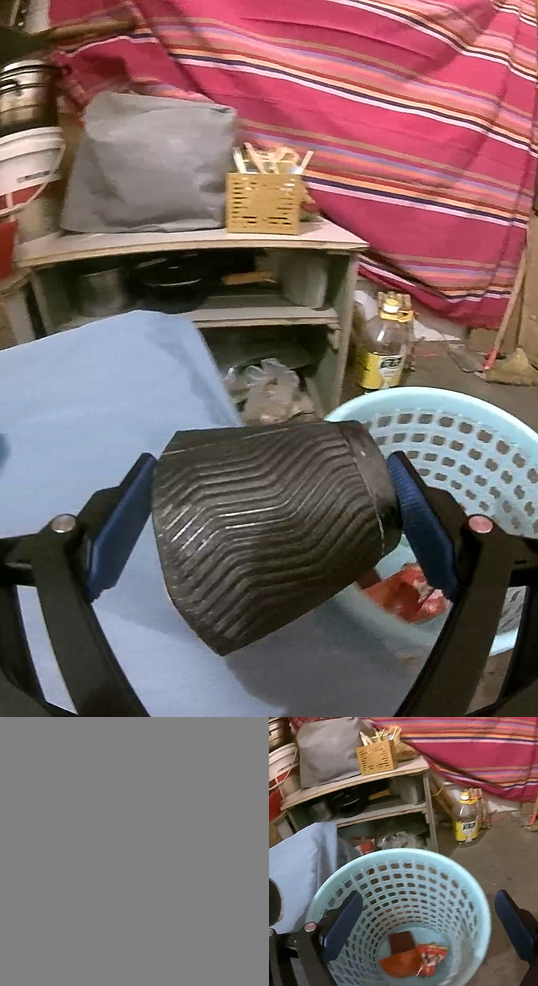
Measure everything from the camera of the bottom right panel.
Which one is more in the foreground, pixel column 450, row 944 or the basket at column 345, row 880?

basket at column 345, row 880

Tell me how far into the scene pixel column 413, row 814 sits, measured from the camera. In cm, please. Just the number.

107.4

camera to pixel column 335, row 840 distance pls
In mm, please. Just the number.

469

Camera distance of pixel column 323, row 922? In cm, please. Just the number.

8.2

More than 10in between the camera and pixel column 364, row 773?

yes

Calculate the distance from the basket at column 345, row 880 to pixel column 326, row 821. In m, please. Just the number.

0.720

